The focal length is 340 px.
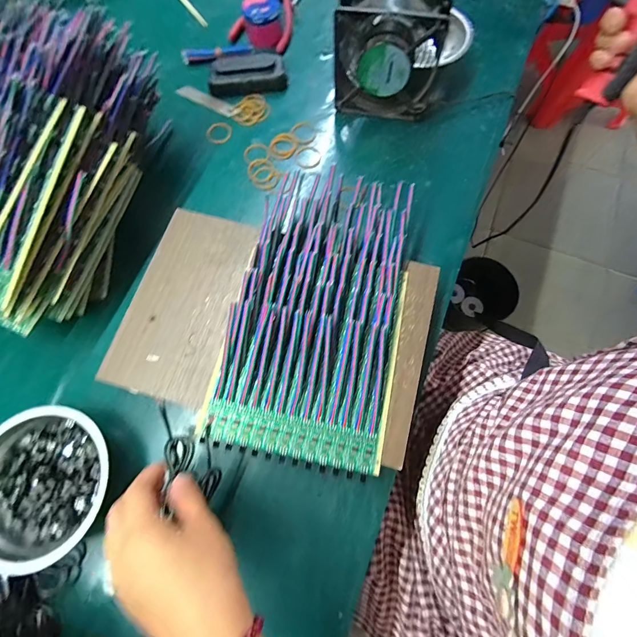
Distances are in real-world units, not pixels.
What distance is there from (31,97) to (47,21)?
6.6 cm

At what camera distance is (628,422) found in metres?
0.187

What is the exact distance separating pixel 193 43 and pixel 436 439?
66.2cm

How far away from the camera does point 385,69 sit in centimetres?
38.9

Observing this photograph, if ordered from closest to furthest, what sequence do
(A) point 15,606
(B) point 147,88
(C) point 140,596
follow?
(C) point 140,596
(A) point 15,606
(B) point 147,88

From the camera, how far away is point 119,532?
0.749 feet

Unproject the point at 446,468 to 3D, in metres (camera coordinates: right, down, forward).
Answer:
(0.135, 0.158, 0.353)

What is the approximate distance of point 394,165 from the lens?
1.400ft

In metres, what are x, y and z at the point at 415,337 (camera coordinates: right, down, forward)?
(0.093, 0.018, 0.322)

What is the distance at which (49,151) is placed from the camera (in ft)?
0.986

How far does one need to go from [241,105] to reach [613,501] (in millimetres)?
550

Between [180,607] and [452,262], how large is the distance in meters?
0.369

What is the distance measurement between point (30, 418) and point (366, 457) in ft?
1.010

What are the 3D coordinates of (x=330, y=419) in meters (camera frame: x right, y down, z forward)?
(0.011, 0.091, 0.304)

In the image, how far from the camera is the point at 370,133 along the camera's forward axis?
44.4 cm

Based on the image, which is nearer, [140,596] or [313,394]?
[140,596]

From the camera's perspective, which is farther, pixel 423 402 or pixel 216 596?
pixel 423 402

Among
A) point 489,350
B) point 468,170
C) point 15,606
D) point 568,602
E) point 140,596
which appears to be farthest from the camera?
point 489,350

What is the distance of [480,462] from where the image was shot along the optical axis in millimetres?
277

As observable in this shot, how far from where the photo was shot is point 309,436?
300 millimetres

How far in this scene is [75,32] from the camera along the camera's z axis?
0.298 metres

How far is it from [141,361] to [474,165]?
454 millimetres

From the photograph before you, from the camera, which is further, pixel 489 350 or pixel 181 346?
pixel 489 350
